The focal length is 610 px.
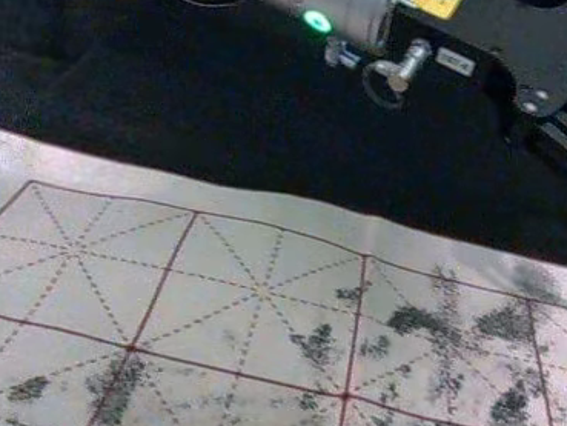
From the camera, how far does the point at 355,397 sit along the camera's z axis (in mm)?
266

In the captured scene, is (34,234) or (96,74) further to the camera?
(96,74)

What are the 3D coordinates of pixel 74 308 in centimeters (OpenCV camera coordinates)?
(-9.7, 4.5, 28.7)

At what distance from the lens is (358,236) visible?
35.8cm

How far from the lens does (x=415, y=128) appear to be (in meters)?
0.48

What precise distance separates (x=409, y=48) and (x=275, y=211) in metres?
0.12

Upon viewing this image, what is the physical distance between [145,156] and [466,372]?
23.7 centimetres

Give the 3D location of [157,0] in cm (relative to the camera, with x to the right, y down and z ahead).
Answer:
(-12.0, -20.4, 61.2)

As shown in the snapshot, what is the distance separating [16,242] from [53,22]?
58.4 centimetres

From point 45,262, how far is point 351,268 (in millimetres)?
158

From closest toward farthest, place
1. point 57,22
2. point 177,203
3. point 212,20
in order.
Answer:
point 177,203, point 212,20, point 57,22

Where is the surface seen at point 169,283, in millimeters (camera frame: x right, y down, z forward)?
(-56, 36, 307)

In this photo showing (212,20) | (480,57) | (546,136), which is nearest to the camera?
(546,136)

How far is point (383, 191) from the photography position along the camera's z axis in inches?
15.79

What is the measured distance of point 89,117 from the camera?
424mm

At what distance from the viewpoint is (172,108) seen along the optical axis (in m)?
0.45

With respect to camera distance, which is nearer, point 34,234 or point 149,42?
point 34,234

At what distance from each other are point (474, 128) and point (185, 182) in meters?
0.25

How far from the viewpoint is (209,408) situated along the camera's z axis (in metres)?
0.25

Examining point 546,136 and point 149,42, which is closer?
point 546,136

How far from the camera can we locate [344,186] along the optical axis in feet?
1.30

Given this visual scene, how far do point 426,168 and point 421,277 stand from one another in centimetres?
12.0

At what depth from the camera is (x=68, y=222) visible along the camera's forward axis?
0.34 metres
